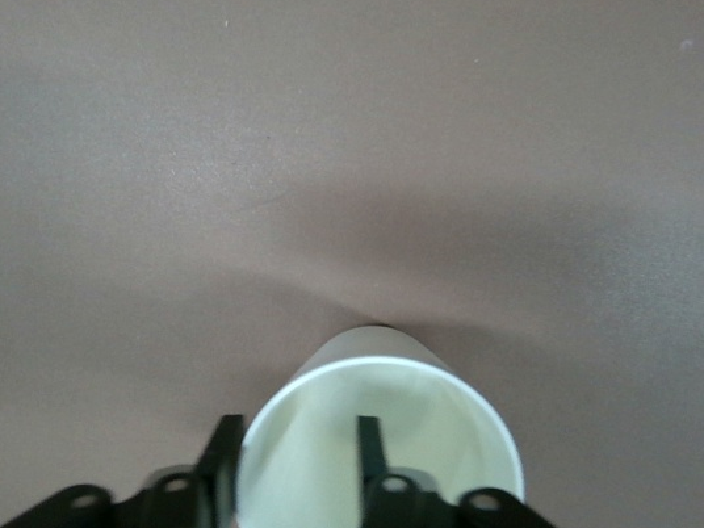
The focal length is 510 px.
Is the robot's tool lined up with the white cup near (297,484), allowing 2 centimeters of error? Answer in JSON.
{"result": true}

